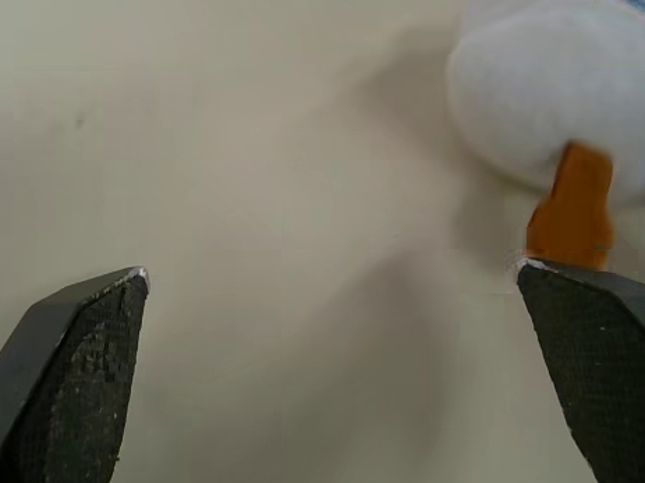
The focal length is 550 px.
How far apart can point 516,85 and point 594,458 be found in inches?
3.68

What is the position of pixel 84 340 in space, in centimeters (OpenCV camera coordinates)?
(-3.1, 1.3, 7.0)

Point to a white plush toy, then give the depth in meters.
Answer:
(580, 102), 0.137 meters

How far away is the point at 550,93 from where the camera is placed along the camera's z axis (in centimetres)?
13.8

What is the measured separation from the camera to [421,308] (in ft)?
0.42

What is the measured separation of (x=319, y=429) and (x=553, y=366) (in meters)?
0.04

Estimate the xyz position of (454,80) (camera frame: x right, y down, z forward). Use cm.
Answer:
(3.5, -4.3, 14.6)

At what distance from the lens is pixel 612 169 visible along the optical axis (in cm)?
13.5

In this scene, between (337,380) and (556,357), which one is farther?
(337,380)

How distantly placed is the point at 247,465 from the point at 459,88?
0.345 ft

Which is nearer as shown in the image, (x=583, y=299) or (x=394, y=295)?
(x=583, y=299)

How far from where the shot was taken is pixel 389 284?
129mm

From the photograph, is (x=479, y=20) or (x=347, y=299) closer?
(x=347, y=299)

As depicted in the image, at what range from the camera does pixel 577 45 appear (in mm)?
144

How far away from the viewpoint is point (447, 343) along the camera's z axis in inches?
4.83

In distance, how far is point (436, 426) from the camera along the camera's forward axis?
0.11 meters

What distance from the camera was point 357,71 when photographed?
0.17 m

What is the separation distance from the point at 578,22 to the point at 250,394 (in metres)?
0.13
